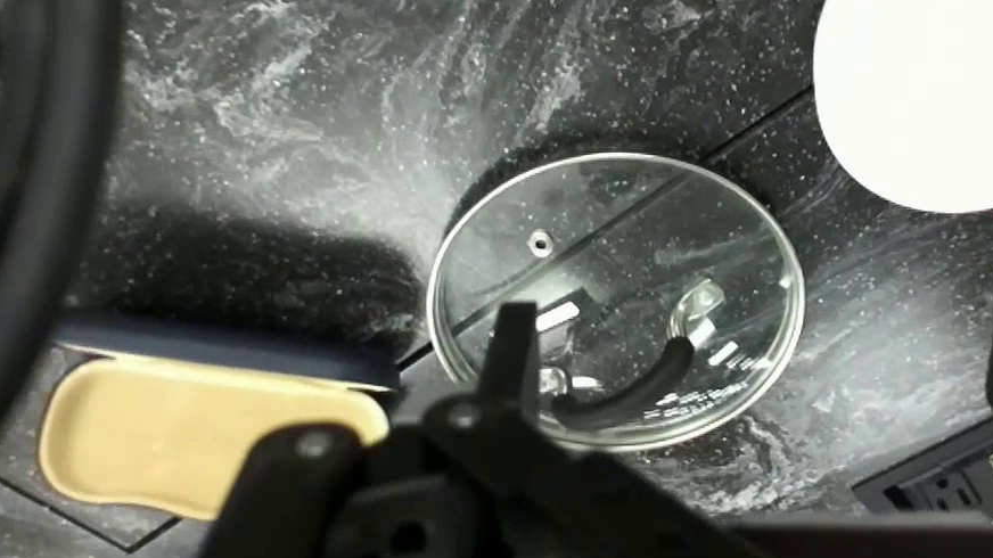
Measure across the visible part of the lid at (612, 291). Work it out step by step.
Real span ≈ 16.7 cm
Endpoints: (471, 208), (769, 385)
Apparent span = sqrt((769 - 471)^2 + (385 - 208)^2) = 347 px
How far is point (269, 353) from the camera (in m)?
0.344
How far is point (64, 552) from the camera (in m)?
0.476
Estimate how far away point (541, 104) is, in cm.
33.2
